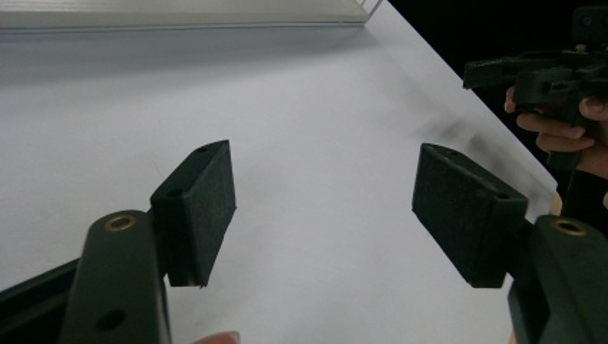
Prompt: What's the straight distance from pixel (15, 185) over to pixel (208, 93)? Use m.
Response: 0.114 m

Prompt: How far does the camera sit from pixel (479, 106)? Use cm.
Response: 44.7 cm

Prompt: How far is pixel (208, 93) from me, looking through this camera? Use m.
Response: 0.209 m

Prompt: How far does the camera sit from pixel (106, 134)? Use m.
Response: 0.159 m

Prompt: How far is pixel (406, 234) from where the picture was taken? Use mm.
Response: 227 mm

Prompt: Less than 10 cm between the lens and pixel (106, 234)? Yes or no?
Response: Yes

